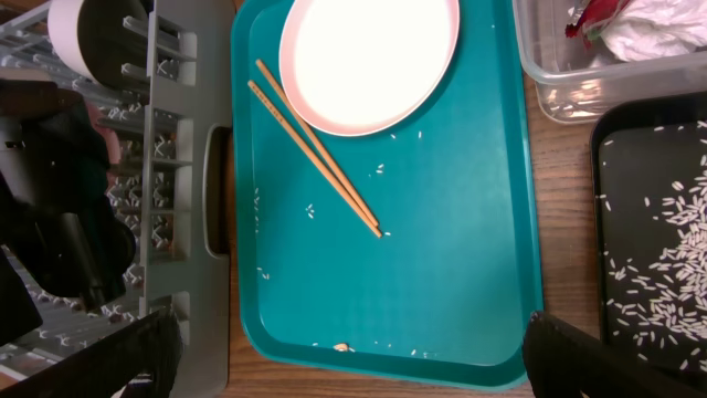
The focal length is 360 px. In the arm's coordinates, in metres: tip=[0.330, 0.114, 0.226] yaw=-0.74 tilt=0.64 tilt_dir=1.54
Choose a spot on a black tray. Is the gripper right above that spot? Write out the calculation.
Black tray: at (652, 158)
Going straight down, the gripper lands at: (472, 249)
Gap right in the image ~ 0.122 m
Gap up in the image ~ 0.069 m
Image right, in the arm's axes = (cos(yaw), sin(yaw)) = (cos(-0.74), sin(-0.74)) = (0.738, -0.674)
Image up, in the arm's axes = (-sin(yaw), cos(yaw)) = (0.674, 0.738)
Move = gap right * image right + gap up * image up = 0.122 * (0.738, -0.674) + 0.069 * (0.674, 0.738) = (0.137, -0.031) m
Target = tip + move = (0.330, 0.114) + (0.137, -0.031) = (0.467, 0.083) m
Length of the move = sqrt(0.137**2 + (-0.031)**2) = 0.140 m
Lined up (within 0.02 m)? 0.140 >= 0.02, so no
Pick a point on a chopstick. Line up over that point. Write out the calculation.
Chopstick: at (259, 93)
Going straight down, the gripper lands at: (472, 249)
Gap right in the image ~ -0.233 m
Gap up in the image ~ 0.168 m
Image right, in the arm's axes = (cos(yaw), sin(yaw)) = (cos(-0.74), sin(-0.74)) = (0.738, -0.674)
Image up, in the arm's axes = (-sin(yaw), cos(yaw)) = (0.674, 0.738)
Move = gap right * image right + gap up * image up = -0.233 * (0.738, -0.674) + 0.168 * (0.674, 0.738) = (-0.059, 0.281) m
Target = tip + move = (0.330, 0.114) + (-0.059, 0.281) = (0.271, 0.395) m
Length of the move = sqrt((-0.059)**2 + 0.281**2) = 0.287 m
Lined up already (within 0.02 m)? 0.287 >= 0.02, so no
